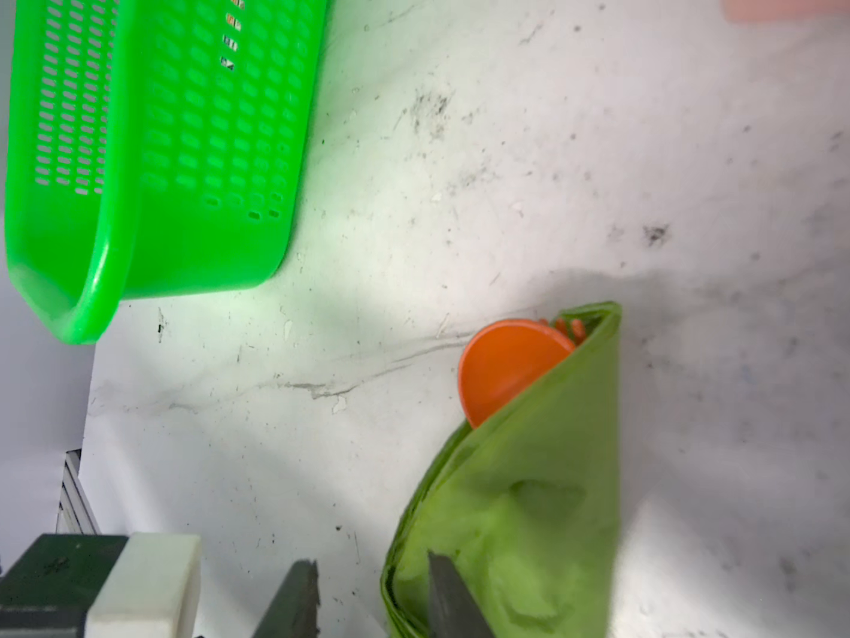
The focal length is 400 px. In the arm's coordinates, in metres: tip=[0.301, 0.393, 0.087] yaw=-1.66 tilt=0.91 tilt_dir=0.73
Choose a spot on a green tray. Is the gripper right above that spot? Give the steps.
Green tray: at (216, 103)
Going straight down, the gripper lands at: (470, 524)
Error right in the picture ≈ -0.082 m
Error up in the picture ≈ 0.151 m
Picture right, in the arm's axes = (cos(yaw), sin(yaw)) = (cos(-1.66), sin(-1.66)) = (-0.089, -0.996)
Picture up, in the arm's axes = (-sin(yaw), cos(yaw)) = (0.996, -0.089)
Move = error right × picture right + error up × picture up = -0.082 × (-0.089, -0.996) + 0.151 × (0.996, -0.089) = (0.158, 0.068) m
Goal = tip + move = (0.301, 0.393) + (0.158, 0.068) = (0.459, 0.461) m
Length of the move = √(0.158² + 0.068²) = 0.172 m
Lined up (within 0.02 m)? 0.172 ≥ 0.02, so no
